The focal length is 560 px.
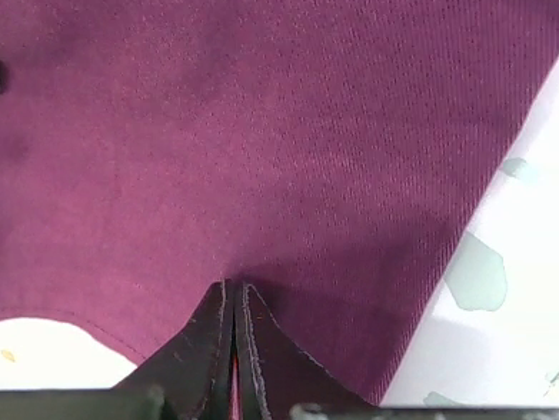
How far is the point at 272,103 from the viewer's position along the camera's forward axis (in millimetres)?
123

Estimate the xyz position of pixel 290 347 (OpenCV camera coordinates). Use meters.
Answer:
(0.002, 0.024, 0.098)

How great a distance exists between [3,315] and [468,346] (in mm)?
148

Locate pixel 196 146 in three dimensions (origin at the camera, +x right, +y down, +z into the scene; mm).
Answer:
(-20, -15, 135)

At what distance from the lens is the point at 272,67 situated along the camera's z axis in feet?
0.391

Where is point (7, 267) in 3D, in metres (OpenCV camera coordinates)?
(-0.088, 0.019, 0.175)

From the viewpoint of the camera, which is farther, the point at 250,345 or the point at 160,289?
the point at 160,289

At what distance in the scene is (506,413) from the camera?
0.111 ft

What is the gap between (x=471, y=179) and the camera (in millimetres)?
114

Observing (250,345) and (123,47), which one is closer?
(250,345)

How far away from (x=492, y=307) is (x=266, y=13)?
7.7 cm

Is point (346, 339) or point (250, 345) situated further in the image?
point (346, 339)

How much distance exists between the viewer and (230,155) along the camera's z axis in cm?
13.2

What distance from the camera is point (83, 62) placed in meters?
0.127

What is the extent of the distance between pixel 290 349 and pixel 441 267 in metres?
0.042

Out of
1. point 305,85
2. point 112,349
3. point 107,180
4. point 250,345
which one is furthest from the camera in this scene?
point 112,349

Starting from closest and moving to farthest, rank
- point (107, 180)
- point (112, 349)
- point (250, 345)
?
point (250, 345) < point (107, 180) < point (112, 349)

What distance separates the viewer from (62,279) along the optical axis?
0.570 feet

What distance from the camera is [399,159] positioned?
0.386 feet

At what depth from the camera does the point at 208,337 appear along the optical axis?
0.101 meters

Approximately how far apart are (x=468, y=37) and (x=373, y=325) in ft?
0.214
